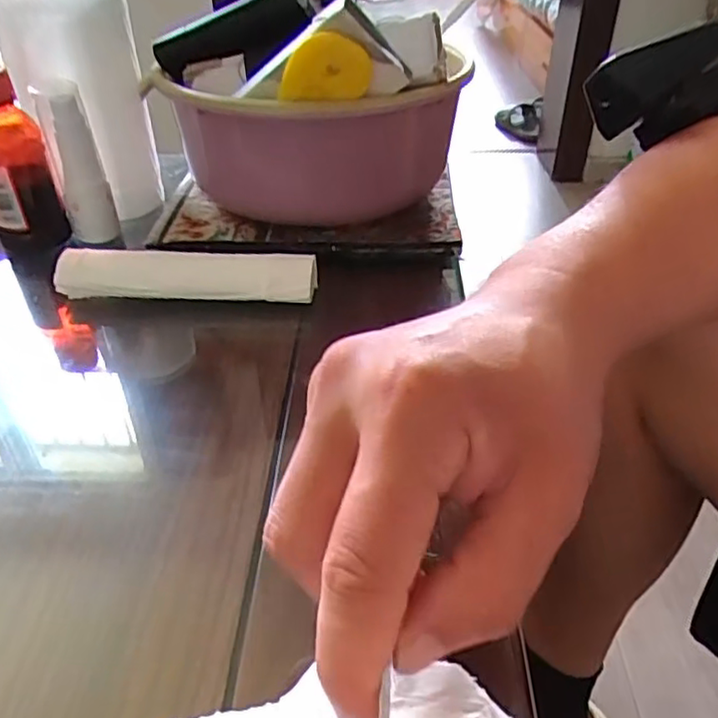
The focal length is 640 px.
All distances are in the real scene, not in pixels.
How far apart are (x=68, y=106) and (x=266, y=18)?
13.5 centimetres

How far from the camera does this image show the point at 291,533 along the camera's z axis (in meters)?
0.18

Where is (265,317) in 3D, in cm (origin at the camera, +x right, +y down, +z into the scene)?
(-5.3, -2.4, 36.7)

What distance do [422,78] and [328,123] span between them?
0.06 m

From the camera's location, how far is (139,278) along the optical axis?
357mm

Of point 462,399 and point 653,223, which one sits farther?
point 653,223

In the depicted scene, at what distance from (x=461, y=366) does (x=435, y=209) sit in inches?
11.40

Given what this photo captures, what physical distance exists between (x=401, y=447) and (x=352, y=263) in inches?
10.09

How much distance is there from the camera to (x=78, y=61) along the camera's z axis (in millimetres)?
388

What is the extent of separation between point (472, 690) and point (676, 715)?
609mm

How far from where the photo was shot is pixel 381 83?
351 millimetres

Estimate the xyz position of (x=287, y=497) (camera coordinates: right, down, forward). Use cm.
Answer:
(-2.0, 3.8, 17.8)

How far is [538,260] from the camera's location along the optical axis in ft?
0.75

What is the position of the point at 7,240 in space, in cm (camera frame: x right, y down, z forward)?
(-22.6, -7.6, 41.2)

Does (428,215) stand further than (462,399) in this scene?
Yes

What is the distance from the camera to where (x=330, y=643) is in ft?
0.51

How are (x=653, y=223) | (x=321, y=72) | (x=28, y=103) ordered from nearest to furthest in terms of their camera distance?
(x=653, y=223) → (x=321, y=72) → (x=28, y=103)

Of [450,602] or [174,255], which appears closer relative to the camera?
[450,602]

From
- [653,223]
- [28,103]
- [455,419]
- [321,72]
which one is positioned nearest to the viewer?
[455,419]

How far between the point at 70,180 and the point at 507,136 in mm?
1993

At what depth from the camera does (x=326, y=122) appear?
1.166 ft

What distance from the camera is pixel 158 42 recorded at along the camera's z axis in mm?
408

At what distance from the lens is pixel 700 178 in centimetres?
25.6
